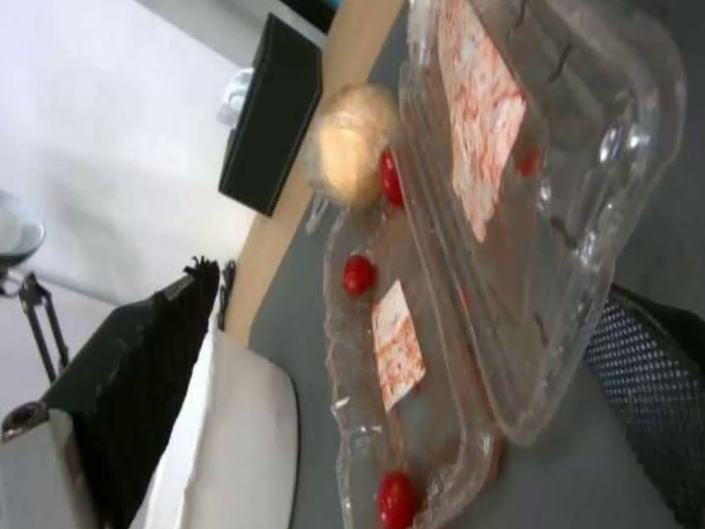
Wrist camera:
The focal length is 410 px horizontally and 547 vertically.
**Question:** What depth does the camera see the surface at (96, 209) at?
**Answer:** 82.6cm

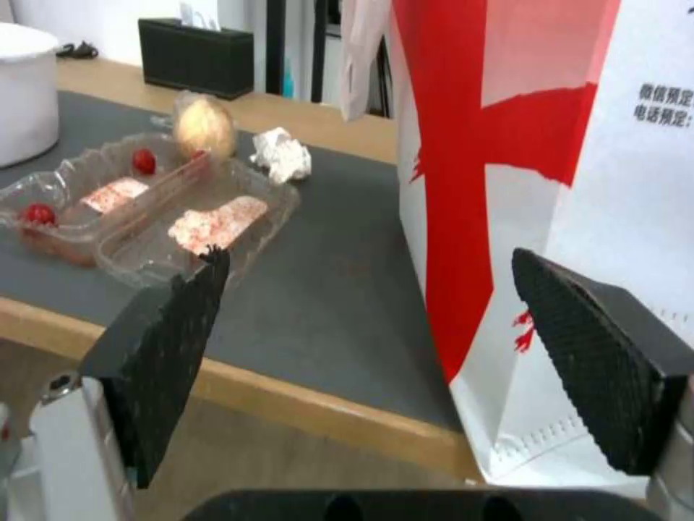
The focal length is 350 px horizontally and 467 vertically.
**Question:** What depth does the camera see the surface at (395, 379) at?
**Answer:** 25.1cm

